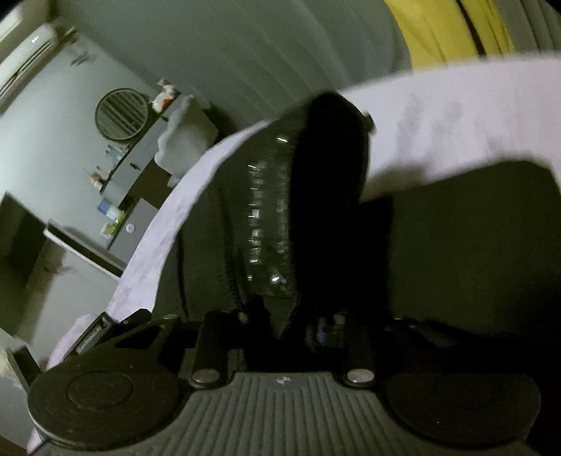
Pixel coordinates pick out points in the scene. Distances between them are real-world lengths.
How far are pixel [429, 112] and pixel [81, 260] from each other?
207.7cm
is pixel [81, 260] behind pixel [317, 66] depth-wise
yep
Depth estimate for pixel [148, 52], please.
123.2cm
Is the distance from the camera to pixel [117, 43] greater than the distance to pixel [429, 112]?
yep
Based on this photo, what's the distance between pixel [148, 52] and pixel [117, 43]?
33.9cm
